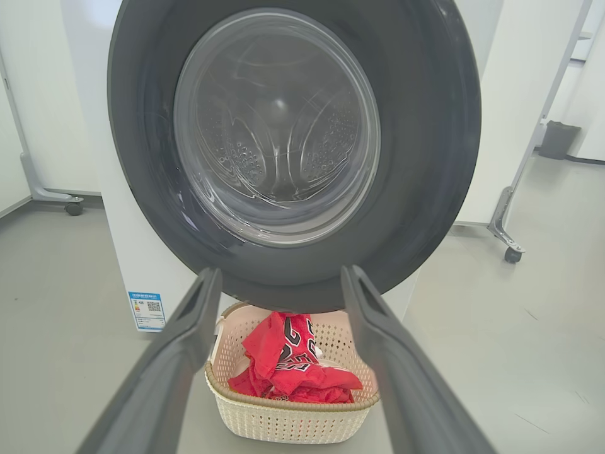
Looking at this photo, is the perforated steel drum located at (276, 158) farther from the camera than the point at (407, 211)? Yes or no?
yes
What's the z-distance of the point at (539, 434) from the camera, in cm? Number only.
48.8
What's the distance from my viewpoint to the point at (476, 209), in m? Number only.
1.143
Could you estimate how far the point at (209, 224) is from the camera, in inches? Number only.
19.4
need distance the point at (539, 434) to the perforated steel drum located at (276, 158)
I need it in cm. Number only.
61.8
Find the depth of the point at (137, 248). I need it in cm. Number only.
51.5
